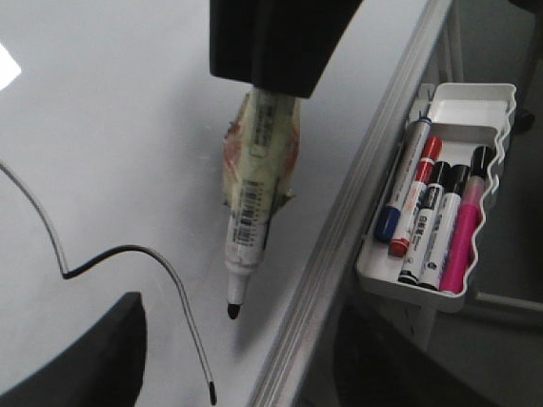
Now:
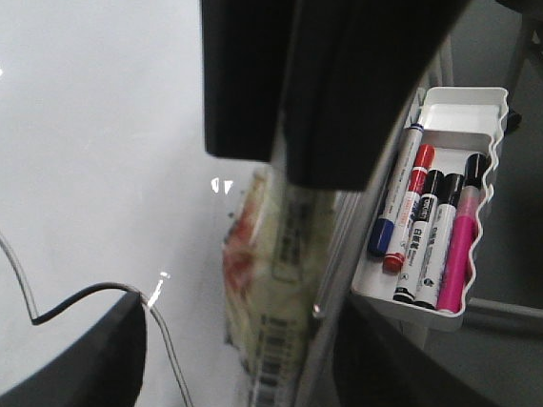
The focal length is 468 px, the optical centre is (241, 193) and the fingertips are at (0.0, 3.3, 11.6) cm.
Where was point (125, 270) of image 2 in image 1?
[146, 231]
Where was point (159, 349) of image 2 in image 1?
[175, 304]
